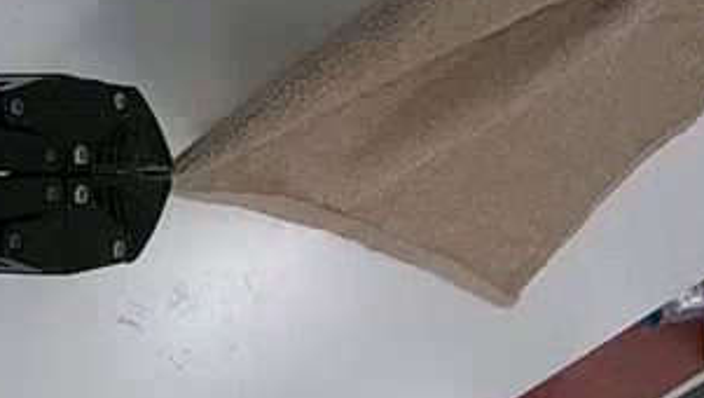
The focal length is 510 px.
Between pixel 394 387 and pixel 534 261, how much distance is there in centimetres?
15.3

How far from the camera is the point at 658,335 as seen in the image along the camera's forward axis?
2275 millimetres

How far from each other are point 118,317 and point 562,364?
0.395 meters

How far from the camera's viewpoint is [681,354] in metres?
2.432

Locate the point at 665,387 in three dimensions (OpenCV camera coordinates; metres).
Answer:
(1.537, 0.921, 2.564)

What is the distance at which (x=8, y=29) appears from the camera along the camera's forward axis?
0.207m

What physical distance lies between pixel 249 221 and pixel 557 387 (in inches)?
90.64

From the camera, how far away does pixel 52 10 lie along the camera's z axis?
0.684 ft

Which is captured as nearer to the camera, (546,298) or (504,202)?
(504,202)

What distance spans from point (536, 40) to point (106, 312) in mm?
293

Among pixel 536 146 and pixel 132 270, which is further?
pixel 536 146

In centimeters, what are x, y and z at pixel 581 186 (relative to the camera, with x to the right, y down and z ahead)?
(16.2, -1.0, 36.2)

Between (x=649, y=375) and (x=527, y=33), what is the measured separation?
8.775 feet

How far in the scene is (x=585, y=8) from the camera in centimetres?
28.5

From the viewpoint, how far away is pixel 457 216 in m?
0.340

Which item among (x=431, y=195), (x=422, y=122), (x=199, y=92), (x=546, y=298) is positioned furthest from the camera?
(x=546, y=298)

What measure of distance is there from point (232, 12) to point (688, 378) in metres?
3.071

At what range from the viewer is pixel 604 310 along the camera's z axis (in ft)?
1.526

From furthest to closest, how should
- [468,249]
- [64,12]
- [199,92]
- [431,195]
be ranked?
[468,249]
[431,195]
[199,92]
[64,12]

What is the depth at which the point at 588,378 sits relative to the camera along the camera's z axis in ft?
7.473

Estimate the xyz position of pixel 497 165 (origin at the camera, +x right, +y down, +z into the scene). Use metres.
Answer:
(0.092, -0.022, 0.325)

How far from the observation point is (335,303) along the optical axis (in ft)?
1.161

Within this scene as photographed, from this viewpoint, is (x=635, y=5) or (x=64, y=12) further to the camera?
(x=635, y=5)
